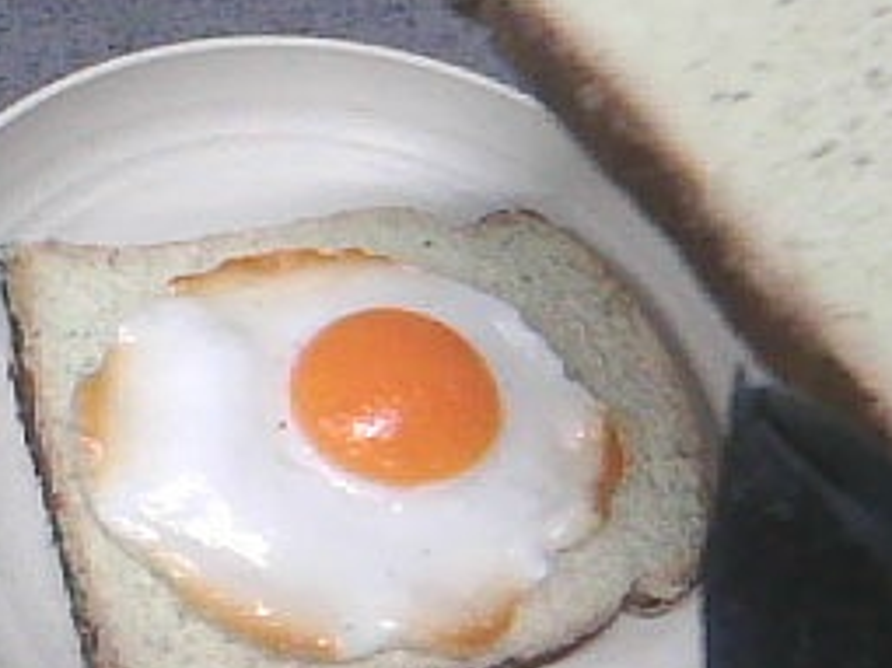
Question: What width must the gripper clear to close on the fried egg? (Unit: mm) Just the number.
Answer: 90

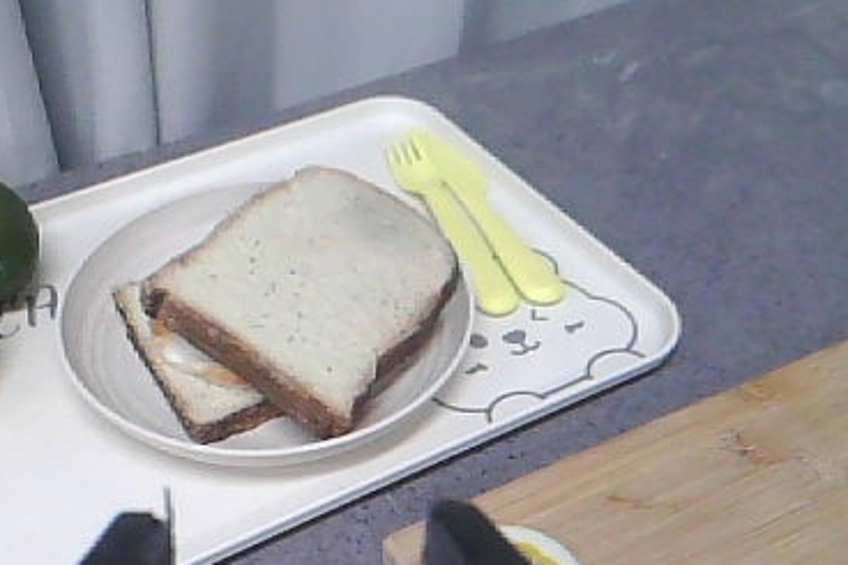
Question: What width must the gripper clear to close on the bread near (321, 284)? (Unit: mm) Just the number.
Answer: 107

